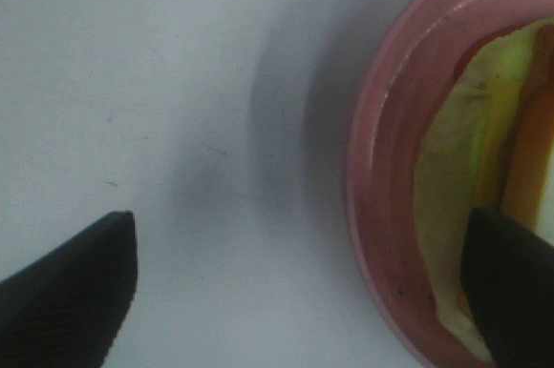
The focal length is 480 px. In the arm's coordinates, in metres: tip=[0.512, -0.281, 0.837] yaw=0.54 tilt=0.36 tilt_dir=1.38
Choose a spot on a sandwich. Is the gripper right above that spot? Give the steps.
Sandwich: pixel (531, 186)
Spot straight below the gripper: (249, 176)
Offset right in the picture: about 0.094 m
Offset up in the picture: about 0.003 m
Picture right, in the arm's axes = (cos(yaw), sin(yaw)) = (cos(0.54), sin(0.54)) = (0.858, 0.514)
Picture up, in the arm's axes = (-sin(yaw), cos(yaw)) = (-0.514, 0.858)
Move = offset right * picture right + offset up * picture up = 0.094 * (0.858, 0.514) + 0.003 * (-0.514, 0.858) = (0.079, 0.051) m
Goal = tip + move = (0.512, -0.281) + (0.079, 0.051) = (0.591, -0.230) m
Distance to move = sqrt(0.079^2 + 0.051^2) = 0.094 m
Lined up (within 0.02 m)? 0.094 >= 0.02, so no
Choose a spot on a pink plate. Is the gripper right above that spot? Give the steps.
Pink plate: pixel (386, 168)
Spot straight below the gripper: (249, 176)
Offset right in the picture: about 0.057 m
Offset up in the picture: about 0.003 m
Picture right, in the arm's axes = (cos(yaw), sin(yaw)) = (cos(0.54), sin(0.54)) = (0.858, 0.514)
Picture up, in the arm's axes = (-sin(yaw), cos(yaw)) = (-0.514, 0.858)
Move = offset right * picture right + offset up * picture up = 0.057 * (0.858, 0.514) + 0.003 * (-0.514, 0.858) = (0.047, 0.032) m
Goal = tip + move = (0.512, -0.281) + (0.047, 0.032) = (0.559, -0.249) m
Distance to move = sqrt(0.047^2 + 0.032^2) = 0.057 m
Lined up (within 0.02 m)? 0.057 >= 0.02, so no
